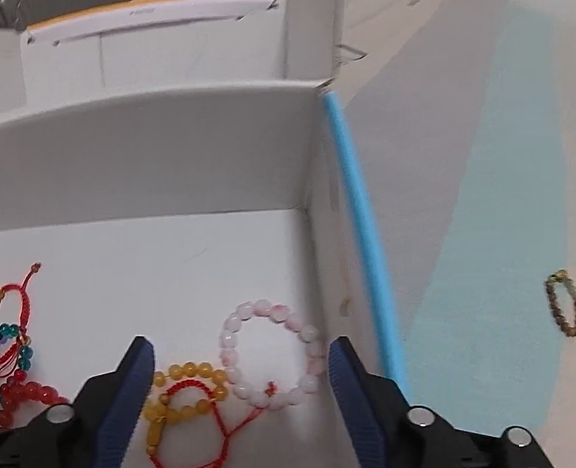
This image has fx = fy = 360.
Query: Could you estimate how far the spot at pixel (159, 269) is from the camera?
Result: Roughly 10.2 inches.
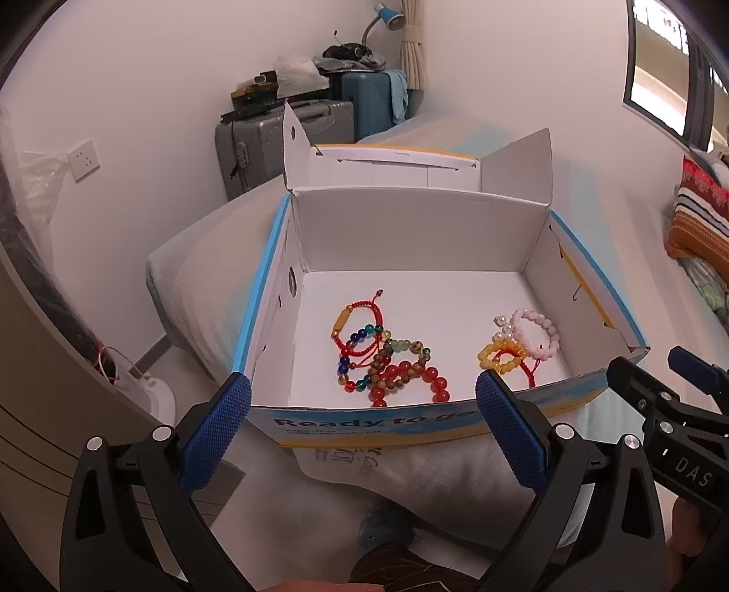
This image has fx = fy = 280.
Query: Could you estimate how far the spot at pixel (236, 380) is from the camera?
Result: Roughly 3.7 inches.
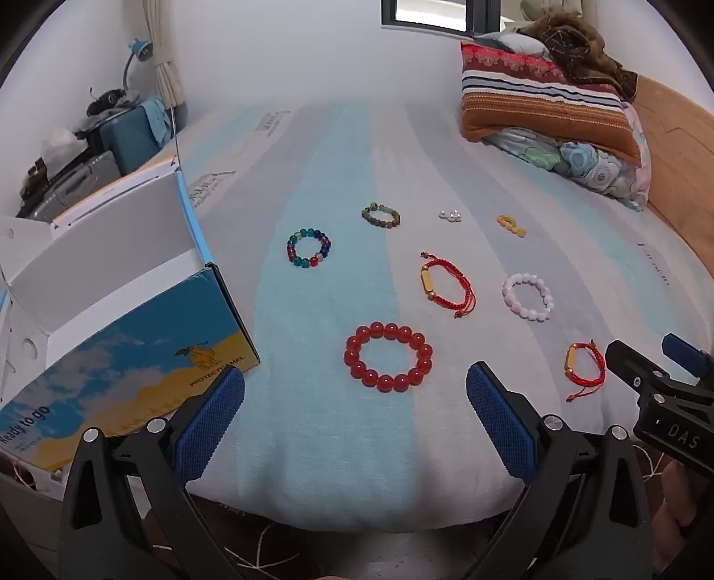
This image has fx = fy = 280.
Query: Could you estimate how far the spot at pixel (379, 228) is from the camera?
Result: Roughly 14.6 inches.
